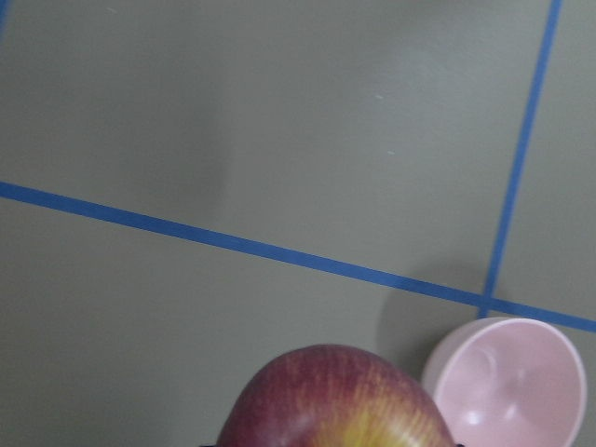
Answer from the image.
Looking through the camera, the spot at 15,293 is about 0.29 meters away.
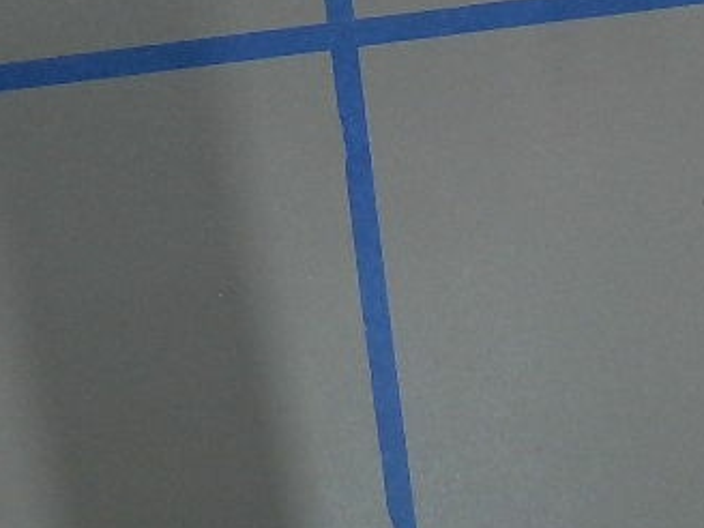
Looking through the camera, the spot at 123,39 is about 0.37 meters away.
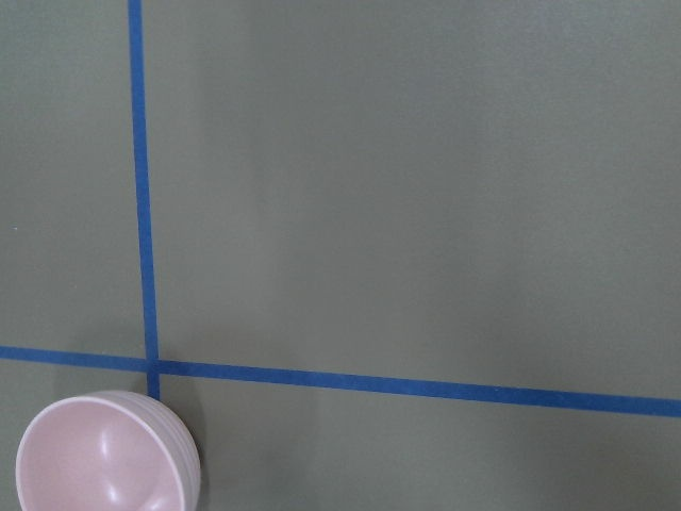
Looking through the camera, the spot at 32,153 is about 0.35 meters away.
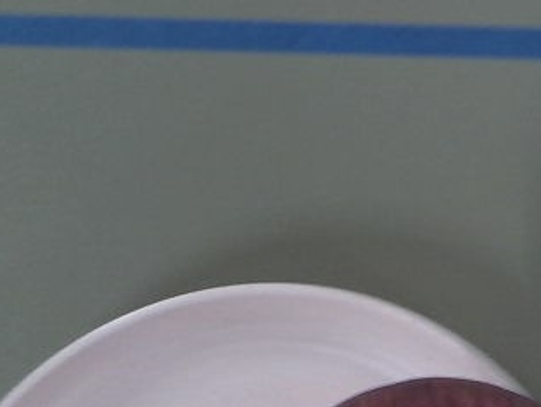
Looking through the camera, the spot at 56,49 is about 0.27 meters away.
